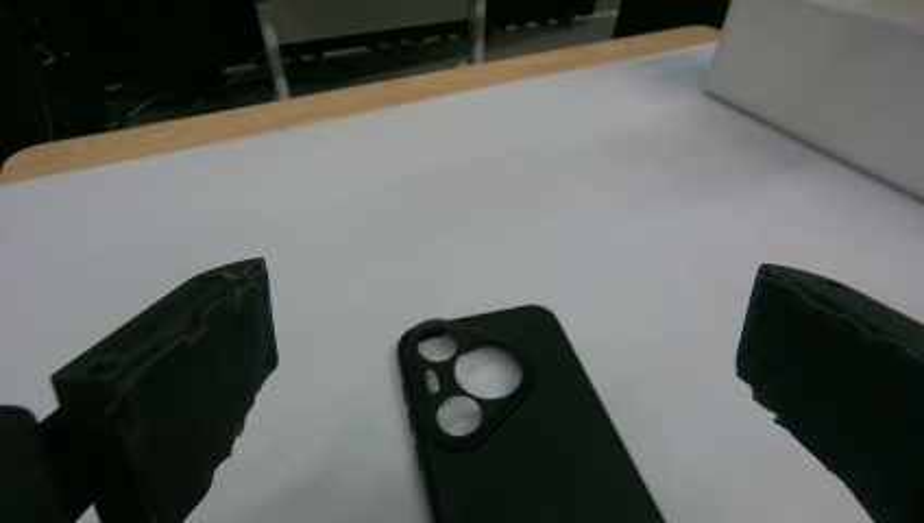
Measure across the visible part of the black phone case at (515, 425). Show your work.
Physical size ≈ 7.3 cm
Opposite edges: (417, 440), (605, 412)
Apparent size = √((605 - 417)² + (440 - 412)²) = 190 px
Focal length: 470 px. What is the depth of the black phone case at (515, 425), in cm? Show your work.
Distance = focal length · physical size / apparent size = 470 · 7.3 / 190 = 18.1 cm
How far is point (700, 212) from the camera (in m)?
0.302
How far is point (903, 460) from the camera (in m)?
0.063
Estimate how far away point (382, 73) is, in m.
1.945
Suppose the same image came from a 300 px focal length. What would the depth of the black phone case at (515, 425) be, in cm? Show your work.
Distance = focal length · physical size / apparent size = 300 · 7.3 / 190 = 11.5 cm
